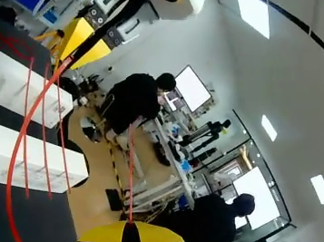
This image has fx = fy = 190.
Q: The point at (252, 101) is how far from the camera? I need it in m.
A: Around 4.58 meters.
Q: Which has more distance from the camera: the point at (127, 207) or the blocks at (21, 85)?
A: The point at (127, 207).
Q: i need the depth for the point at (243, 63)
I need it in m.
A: Around 3.69 meters.
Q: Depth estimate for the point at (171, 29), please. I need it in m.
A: Around 2.84 meters.
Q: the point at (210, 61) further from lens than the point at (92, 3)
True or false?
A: True.
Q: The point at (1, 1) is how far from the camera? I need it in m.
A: Around 1.19 meters.
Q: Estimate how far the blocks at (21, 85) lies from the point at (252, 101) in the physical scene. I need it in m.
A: Around 5.01 meters.
